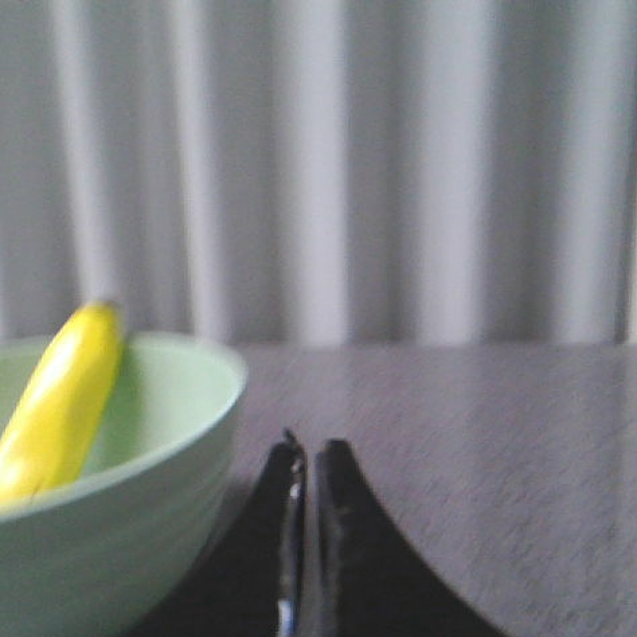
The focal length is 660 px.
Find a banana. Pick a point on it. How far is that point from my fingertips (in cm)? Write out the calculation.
Where the fingertips would meet: at (310, 487), depth ≈ 11.7 cm
Banana: at (39, 456), depth ≈ 30.3 cm
Ahead = object depth - fingertip depth = 30.3 - 11.7 = 18.6 cm
Right of the fingertips ≈ -12.3 cm
Down from the fingertips ≈ 3.6 cm
Distance = √(ahead² + right² + down²) = √(18.6² + (-12.3)² + 3.6²) = 22.6 cm
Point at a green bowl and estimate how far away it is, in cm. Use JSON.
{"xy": [66, 567], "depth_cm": 20.7}
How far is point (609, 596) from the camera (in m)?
0.280
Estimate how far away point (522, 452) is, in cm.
41.9
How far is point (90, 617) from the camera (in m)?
0.221
